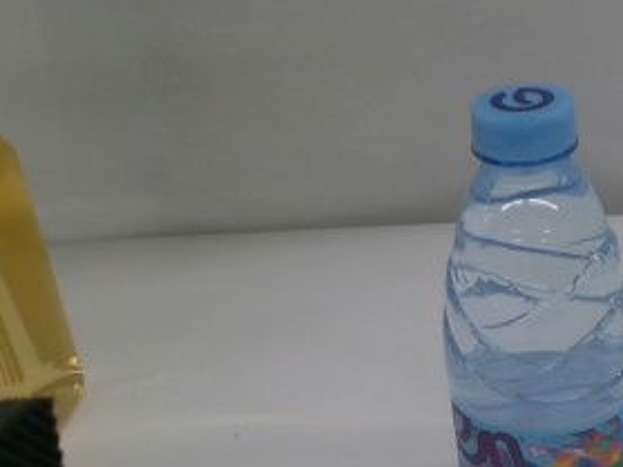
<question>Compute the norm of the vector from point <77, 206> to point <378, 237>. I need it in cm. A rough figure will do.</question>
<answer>~19 centimetres.</answer>
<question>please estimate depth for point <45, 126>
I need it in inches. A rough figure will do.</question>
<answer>~24 inches.</answer>
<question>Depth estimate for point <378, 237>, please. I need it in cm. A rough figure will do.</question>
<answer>~59 centimetres.</answer>
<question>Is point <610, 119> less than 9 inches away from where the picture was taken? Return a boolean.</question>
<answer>False</answer>
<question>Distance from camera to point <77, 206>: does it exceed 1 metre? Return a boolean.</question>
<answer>False</answer>
